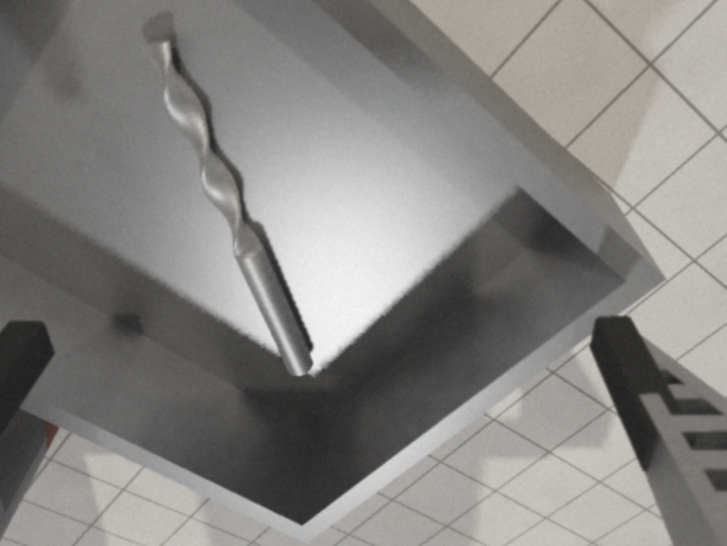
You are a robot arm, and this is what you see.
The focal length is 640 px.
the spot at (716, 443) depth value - 95 mm
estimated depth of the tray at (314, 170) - 149 mm
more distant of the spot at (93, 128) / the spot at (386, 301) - the spot at (386, 301)
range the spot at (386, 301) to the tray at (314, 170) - 42 mm
